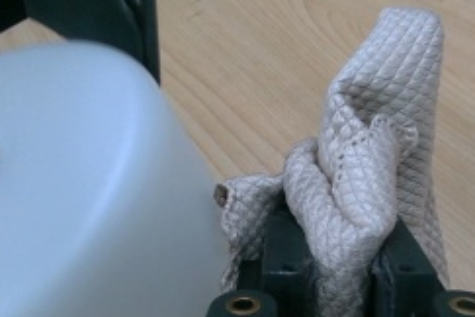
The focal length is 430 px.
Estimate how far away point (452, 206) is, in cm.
18.4
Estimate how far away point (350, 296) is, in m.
0.080
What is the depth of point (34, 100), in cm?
8.1
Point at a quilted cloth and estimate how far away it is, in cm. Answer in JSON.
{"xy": [354, 179], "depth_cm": 8.2}
